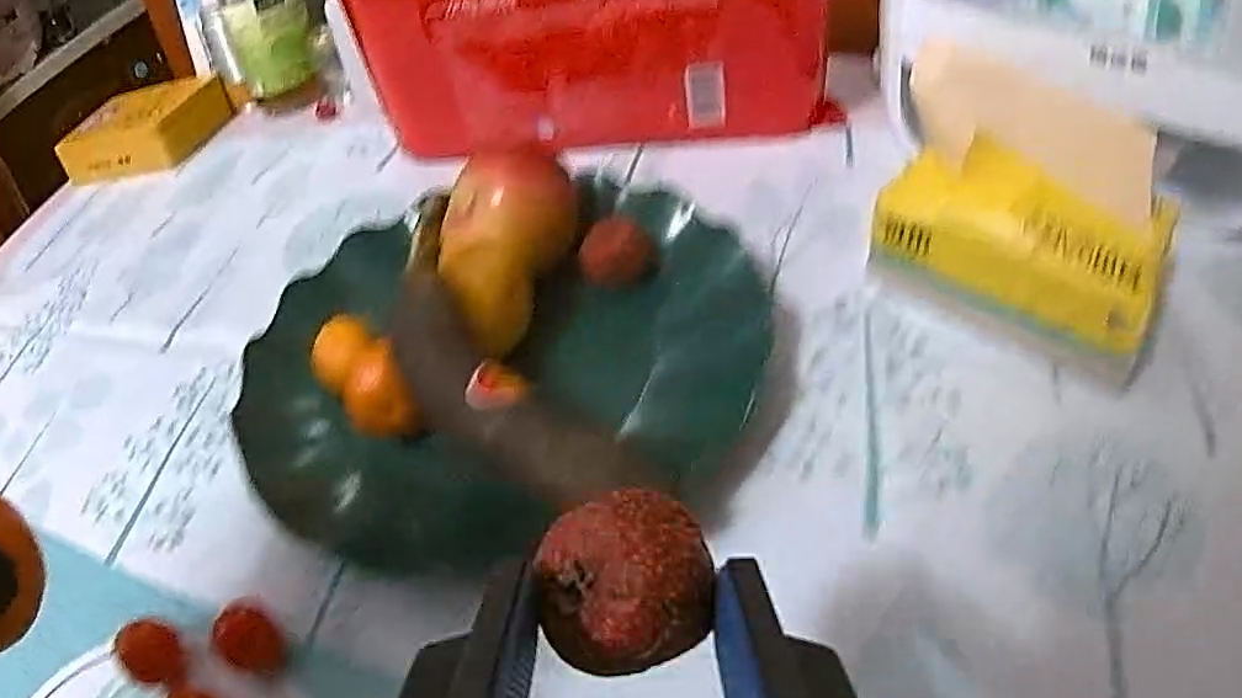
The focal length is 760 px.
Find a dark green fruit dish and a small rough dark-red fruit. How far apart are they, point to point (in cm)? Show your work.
Dark green fruit dish: pixel (684, 325), depth: about 33.4 cm
Small rough dark-red fruit: pixel (622, 580), depth: about 11.5 cm
Gap across the image: about 6.2 cm
Depth gap = 33.4 - 11.5 = 21.9 cm
Total distance = sqrt(gap across the image^2 + depth gap^2) = sqrt(6.2^2 + 21.9^2) = 22.8 cm
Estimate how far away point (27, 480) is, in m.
0.330
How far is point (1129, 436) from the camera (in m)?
0.267
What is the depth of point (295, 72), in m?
0.574
